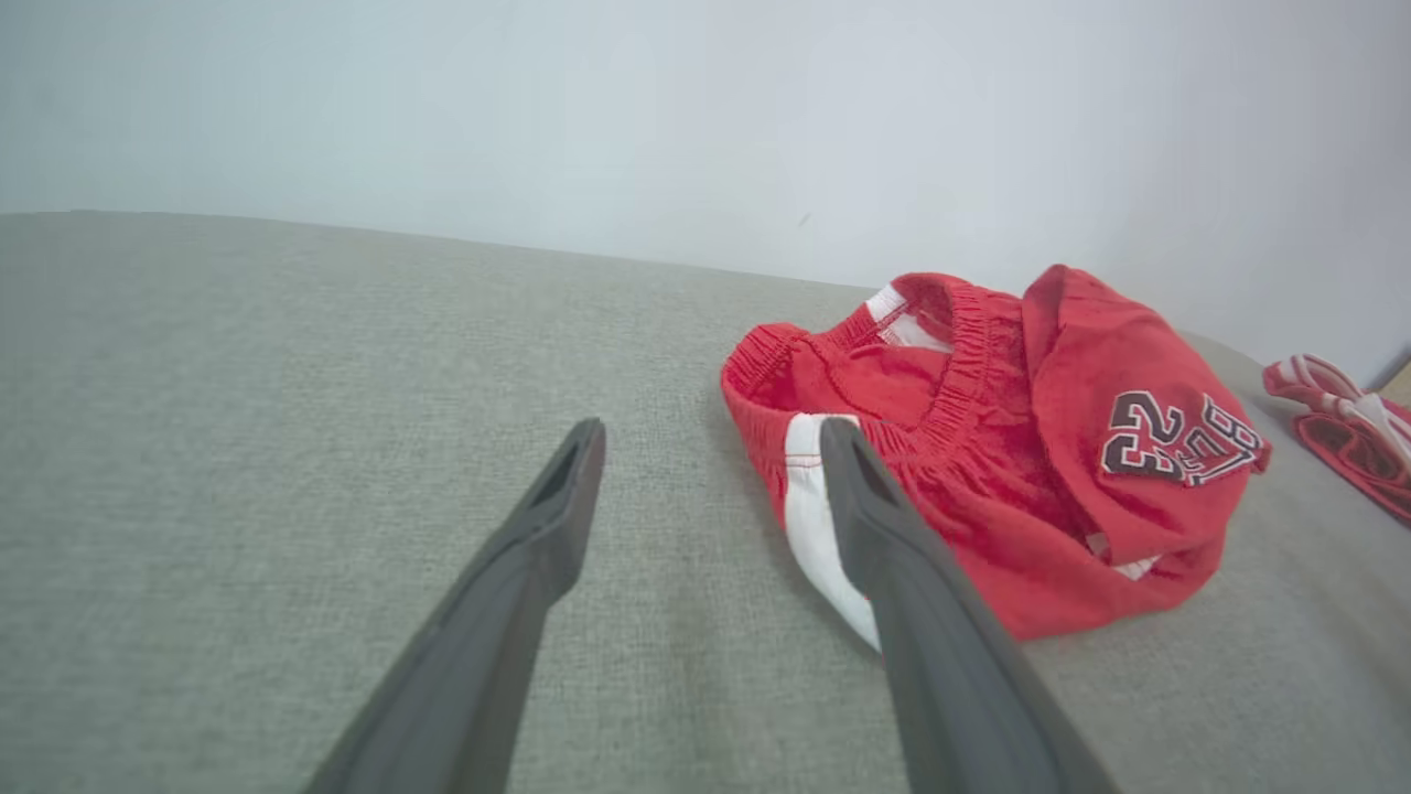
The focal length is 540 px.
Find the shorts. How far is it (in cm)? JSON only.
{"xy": [992, 462], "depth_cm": 20.5}
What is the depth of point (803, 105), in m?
0.46
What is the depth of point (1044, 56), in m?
0.48
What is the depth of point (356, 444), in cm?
17.9
